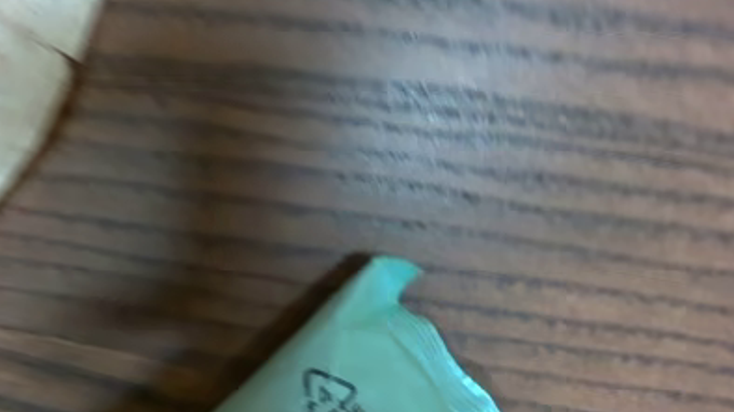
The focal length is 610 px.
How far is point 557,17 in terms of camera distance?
121 millimetres

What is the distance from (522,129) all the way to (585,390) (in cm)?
5.7

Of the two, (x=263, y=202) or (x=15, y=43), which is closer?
(x=15, y=43)

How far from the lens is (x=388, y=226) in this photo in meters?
0.120

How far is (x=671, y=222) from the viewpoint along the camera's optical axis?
0.128 metres

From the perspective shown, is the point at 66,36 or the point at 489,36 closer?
the point at 66,36

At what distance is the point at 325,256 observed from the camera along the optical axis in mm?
119

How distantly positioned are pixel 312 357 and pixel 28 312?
56 mm

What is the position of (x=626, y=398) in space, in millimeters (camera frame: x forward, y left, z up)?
(131, -56, -41)

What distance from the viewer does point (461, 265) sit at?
123 mm

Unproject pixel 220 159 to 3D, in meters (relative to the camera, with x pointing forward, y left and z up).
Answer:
(0.114, 0.028, 0.009)

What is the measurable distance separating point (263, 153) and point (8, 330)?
0.197ft

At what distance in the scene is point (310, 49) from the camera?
0.376ft

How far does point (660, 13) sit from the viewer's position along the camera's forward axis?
12.4 cm

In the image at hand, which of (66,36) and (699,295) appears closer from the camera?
(66,36)

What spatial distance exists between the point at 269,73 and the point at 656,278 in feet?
0.294

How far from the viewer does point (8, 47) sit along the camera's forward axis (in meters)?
0.090

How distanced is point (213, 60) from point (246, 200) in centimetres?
2.6

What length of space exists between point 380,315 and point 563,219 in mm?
43

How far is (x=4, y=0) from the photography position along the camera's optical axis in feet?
0.297

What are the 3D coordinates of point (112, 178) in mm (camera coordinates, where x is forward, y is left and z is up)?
(111, 48, 5)
